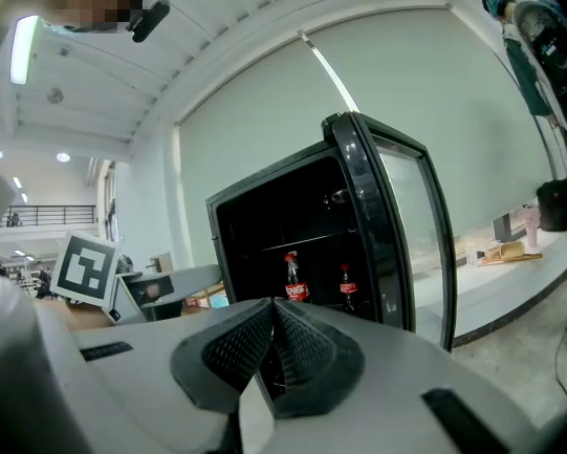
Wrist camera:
The surface at <389, 198> — depth?
a. 4.7 centimetres
b. 7.3 centimetres
c. 17.7 centimetres
d. 11.4 centimetres
c
Which object has the greater depth, the surface at <364, 103> or the surface at <220, 275>?
a. the surface at <364, 103>
b. the surface at <220, 275>
a
Distance of the surface at <136, 135> from the lens?
a. 163.8 centimetres
b. 343.6 centimetres
a
in the picture how much farther away the surface at <197, 163> is than the surface at <311, 105>
a. 21.0 centimetres
b. 10.1 centimetres
c. 91.3 centimetres
d. 43.8 centimetres
d
